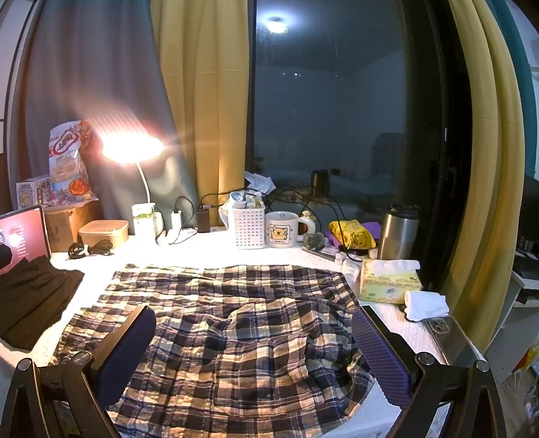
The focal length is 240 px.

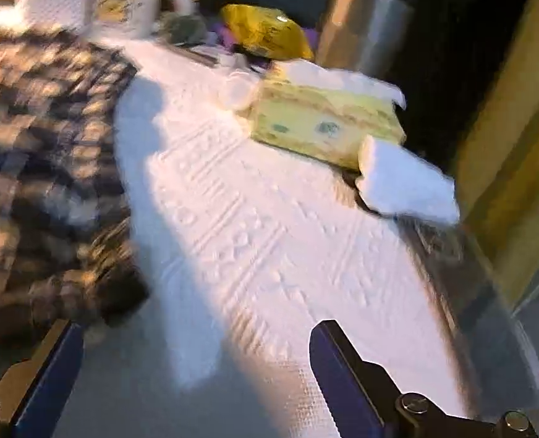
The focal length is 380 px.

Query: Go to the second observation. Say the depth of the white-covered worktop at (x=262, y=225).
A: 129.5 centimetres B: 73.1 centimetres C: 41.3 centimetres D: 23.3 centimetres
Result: D
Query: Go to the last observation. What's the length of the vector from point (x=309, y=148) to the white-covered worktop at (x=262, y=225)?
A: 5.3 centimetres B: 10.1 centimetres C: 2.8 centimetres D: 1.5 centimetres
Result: B
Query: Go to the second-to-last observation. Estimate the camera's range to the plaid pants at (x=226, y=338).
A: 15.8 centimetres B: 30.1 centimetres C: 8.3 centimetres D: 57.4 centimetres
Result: B
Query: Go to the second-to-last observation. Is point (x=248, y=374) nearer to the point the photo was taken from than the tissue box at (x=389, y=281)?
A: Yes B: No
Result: A
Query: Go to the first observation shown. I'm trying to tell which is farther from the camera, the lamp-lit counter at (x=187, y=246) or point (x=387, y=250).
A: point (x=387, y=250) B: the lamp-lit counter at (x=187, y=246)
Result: B
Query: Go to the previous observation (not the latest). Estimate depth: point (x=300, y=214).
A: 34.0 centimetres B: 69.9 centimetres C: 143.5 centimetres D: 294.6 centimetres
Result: B
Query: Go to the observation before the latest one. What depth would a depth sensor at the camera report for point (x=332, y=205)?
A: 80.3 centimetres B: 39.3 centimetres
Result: A
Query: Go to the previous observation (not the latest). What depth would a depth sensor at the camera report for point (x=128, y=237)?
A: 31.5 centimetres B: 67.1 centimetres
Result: B
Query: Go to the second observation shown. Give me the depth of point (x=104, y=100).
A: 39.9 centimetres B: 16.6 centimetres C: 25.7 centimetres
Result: C
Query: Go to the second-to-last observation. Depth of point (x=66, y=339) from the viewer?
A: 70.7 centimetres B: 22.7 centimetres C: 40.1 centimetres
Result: B
